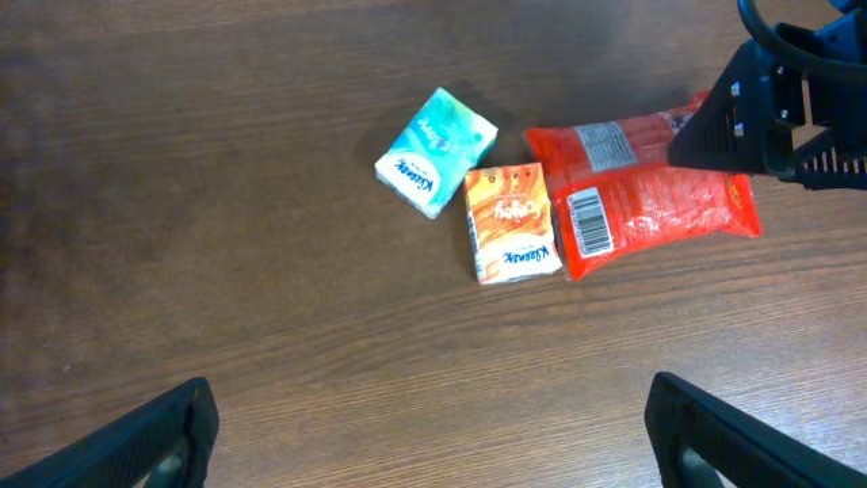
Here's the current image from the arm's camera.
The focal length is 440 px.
the small orange snack packet grip opening ... 0.054 m
distance the small orange snack packet at column 507, row 194 to the barcode at column 585, row 202 ... 0.052 m
gripper opening for the barcode at column 585, row 202 ... 0.022 m
length of the small orange snack packet ... 0.075 m
the barcode at column 585, row 202 length ... 0.043 m
